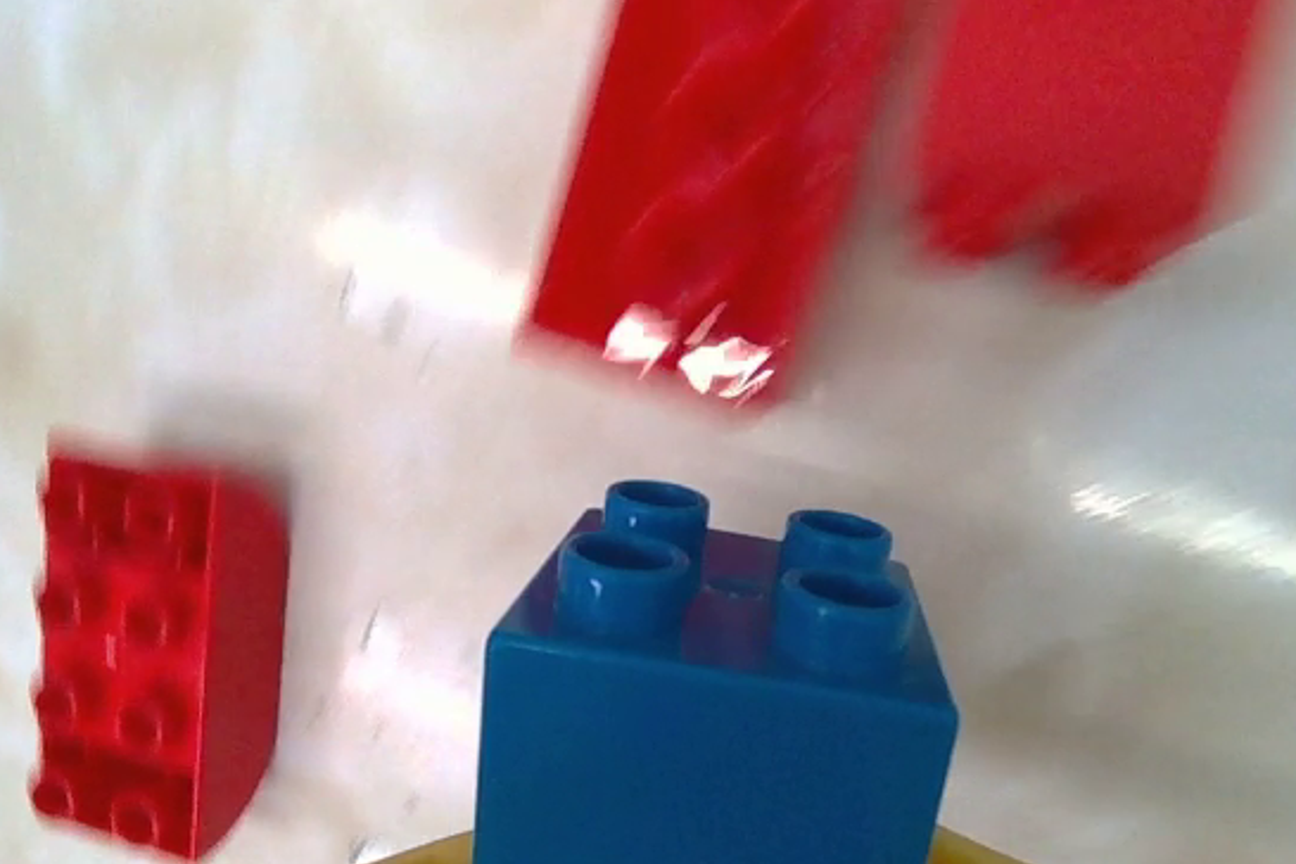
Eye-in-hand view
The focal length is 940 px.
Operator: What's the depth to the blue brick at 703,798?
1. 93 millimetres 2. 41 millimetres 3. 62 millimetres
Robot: 3
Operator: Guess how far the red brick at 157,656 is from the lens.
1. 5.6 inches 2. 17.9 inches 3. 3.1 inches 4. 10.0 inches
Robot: 1
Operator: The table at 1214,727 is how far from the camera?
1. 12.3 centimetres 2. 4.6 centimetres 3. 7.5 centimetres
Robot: 1
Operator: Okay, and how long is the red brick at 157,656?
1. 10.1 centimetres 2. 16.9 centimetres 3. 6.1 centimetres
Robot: 3
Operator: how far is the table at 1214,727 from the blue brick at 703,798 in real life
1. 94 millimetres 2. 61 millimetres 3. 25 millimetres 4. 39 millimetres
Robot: 1
